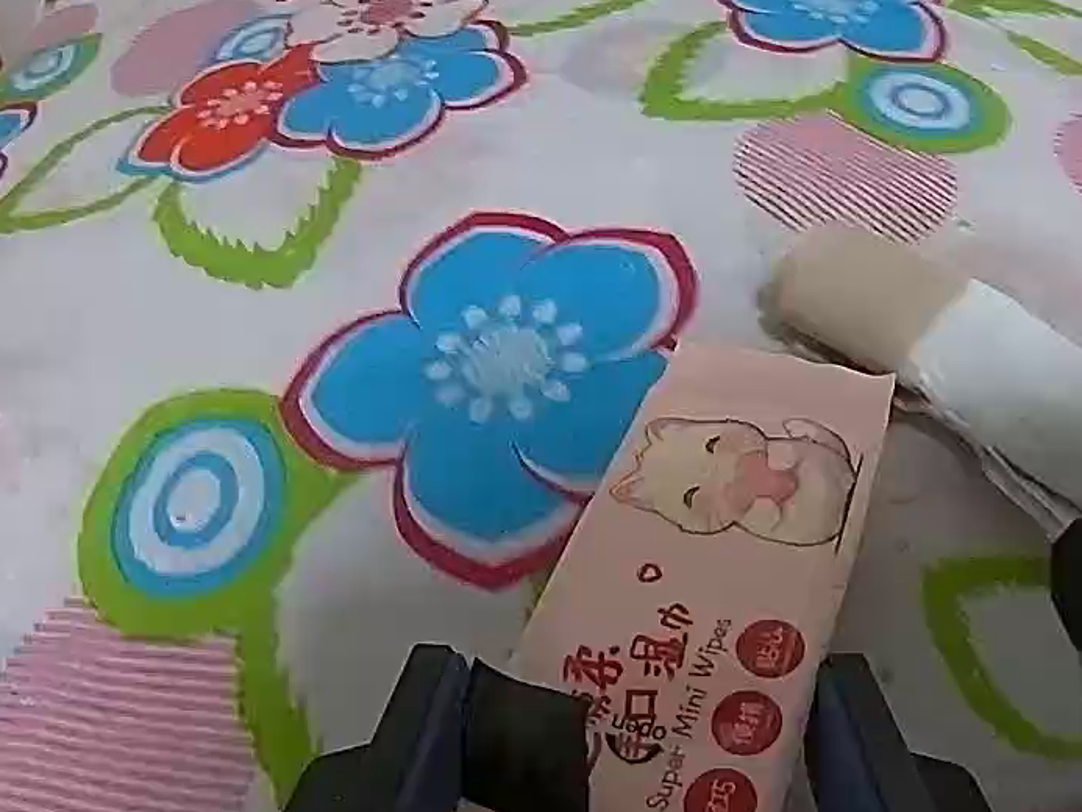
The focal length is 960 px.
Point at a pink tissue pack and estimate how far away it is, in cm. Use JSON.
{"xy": [684, 612], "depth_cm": 12.4}
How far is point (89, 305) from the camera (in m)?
0.21
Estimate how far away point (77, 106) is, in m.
0.28
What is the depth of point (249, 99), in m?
0.26
